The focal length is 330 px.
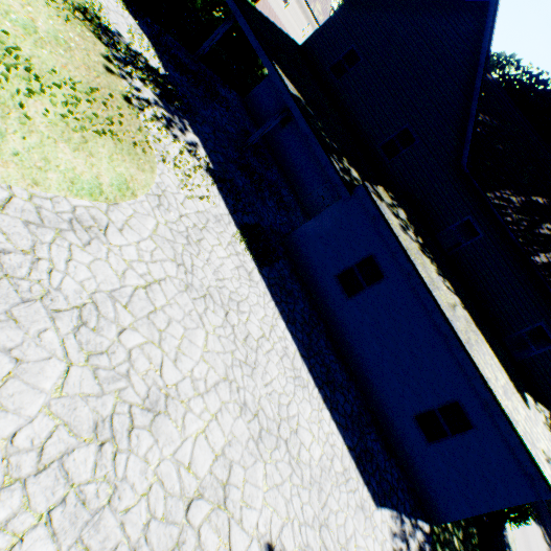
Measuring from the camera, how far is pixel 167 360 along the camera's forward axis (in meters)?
5.36

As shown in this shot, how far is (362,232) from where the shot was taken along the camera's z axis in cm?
1081

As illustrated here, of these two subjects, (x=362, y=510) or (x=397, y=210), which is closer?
(x=362, y=510)

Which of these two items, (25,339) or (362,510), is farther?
(362,510)

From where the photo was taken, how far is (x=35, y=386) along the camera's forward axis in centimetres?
380

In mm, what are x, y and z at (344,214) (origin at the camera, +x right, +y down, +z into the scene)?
(2338, -2040, 11105)

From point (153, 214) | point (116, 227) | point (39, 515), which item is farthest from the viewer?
point (153, 214)

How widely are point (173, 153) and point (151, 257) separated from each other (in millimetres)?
4027

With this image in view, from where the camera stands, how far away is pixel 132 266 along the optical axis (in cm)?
582

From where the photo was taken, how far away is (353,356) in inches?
431

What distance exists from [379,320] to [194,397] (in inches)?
273

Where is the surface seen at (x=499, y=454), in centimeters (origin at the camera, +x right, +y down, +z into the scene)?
(626, 499, 898)

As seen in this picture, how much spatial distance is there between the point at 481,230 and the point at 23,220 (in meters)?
14.8

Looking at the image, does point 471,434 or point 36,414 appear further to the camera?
point 471,434

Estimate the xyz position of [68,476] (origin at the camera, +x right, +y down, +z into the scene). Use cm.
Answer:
(-213, 208, 361)

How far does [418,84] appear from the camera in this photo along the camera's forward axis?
14.6 m

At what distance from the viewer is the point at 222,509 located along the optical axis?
4738 millimetres

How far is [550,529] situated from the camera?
26.9m

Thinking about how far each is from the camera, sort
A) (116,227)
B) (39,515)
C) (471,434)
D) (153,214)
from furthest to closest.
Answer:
(471,434) → (153,214) → (116,227) → (39,515)

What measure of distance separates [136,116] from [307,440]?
865 centimetres

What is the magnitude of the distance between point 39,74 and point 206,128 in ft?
19.6

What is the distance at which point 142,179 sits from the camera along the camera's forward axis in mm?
7357

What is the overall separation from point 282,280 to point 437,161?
942cm
